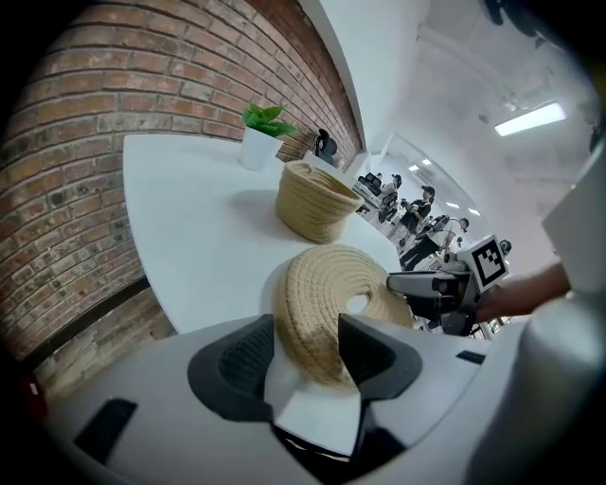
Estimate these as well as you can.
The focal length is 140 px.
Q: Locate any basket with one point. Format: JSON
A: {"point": [316, 200]}
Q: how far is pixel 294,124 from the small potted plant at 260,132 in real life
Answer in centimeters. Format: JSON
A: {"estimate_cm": 71.3}
